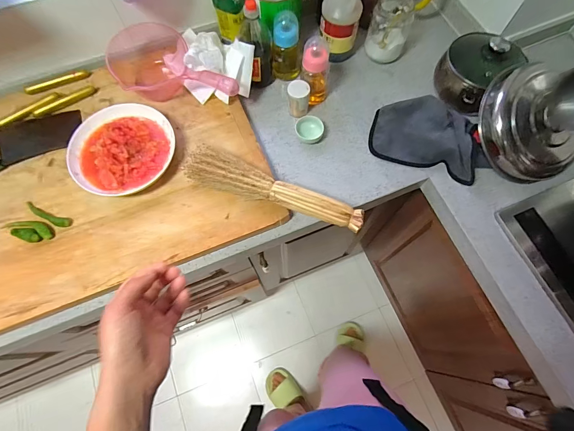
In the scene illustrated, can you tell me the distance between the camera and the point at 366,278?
4.521 ft

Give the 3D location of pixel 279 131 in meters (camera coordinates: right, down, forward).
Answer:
(-0.017, -0.188, 0.730)

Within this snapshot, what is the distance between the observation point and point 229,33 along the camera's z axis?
2.440ft

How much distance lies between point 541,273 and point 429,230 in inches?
10.15

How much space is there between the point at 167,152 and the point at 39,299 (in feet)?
1.137

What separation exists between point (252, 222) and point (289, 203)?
85 mm

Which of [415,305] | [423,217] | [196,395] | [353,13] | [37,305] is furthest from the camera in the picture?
[196,395]

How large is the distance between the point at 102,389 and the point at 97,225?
0.405 metres

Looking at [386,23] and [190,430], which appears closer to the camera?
[386,23]

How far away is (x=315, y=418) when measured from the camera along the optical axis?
1.430 ft

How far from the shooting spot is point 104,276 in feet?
1.906

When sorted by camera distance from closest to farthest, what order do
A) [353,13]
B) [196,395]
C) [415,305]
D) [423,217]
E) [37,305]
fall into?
[37,305] < [353,13] < [423,217] < [415,305] < [196,395]

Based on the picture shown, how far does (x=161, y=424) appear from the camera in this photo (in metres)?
1.196

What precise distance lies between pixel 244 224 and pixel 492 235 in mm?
491

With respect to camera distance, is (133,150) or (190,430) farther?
(190,430)

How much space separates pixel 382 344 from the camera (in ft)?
4.409

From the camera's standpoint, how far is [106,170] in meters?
0.618

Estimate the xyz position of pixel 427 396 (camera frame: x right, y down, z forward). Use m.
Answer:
(0.537, 0.692, 1.245)

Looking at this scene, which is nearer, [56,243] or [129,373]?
[129,373]

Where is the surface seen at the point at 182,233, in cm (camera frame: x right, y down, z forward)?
(-19.9, 3.4, 61.6)

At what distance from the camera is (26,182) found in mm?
657

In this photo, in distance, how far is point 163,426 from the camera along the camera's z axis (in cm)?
120.1

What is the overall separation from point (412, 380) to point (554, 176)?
942 millimetres
